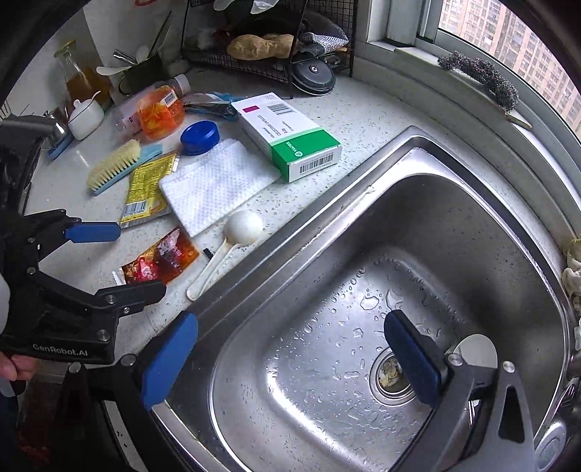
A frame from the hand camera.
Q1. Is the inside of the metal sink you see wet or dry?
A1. Wet, with water droplets

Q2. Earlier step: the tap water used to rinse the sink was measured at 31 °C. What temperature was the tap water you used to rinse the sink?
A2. The tap water was measured at 31 °C.

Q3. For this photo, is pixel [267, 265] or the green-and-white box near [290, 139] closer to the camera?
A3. Pixel [267, 265].

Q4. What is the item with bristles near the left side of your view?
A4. A scrubbing brush

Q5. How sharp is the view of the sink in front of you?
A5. Clear and in focus

